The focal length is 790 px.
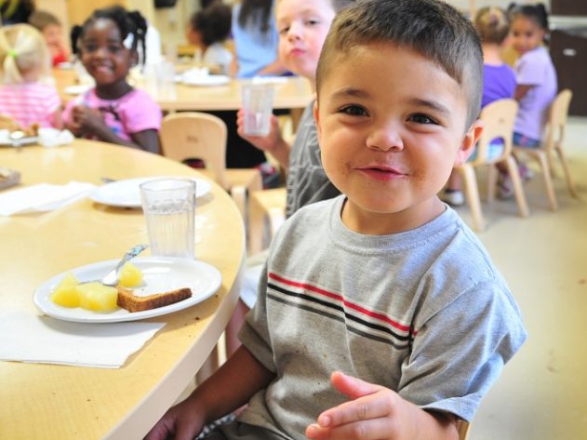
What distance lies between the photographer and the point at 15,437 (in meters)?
0.72

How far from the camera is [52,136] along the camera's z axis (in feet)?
7.38

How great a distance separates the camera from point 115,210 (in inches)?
61.1

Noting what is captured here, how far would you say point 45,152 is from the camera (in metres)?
2.18

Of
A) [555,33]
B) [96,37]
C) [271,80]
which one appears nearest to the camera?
[96,37]

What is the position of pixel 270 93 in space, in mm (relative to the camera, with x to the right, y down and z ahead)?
(-60, -326, 2024)

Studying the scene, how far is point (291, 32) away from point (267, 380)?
98 cm

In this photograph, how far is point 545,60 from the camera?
493 centimetres

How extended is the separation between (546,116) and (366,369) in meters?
4.05

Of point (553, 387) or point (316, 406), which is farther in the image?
point (553, 387)

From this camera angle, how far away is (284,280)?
1.14 meters

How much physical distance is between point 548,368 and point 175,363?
1.94 metres

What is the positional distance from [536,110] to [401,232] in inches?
156

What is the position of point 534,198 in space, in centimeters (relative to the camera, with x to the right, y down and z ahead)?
(145, -13, 479)

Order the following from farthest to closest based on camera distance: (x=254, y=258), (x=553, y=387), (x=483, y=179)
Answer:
(x=483, y=179), (x=553, y=387), (x=254, y=258)

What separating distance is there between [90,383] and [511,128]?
372 cm

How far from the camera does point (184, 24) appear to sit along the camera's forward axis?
8916 millimetres

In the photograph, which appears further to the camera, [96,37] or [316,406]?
[96,37]

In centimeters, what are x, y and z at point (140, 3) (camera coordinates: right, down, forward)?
(-155, -220, 793)

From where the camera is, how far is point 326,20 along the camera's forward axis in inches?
75.5

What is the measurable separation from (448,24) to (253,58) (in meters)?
3.44

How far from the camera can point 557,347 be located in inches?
107
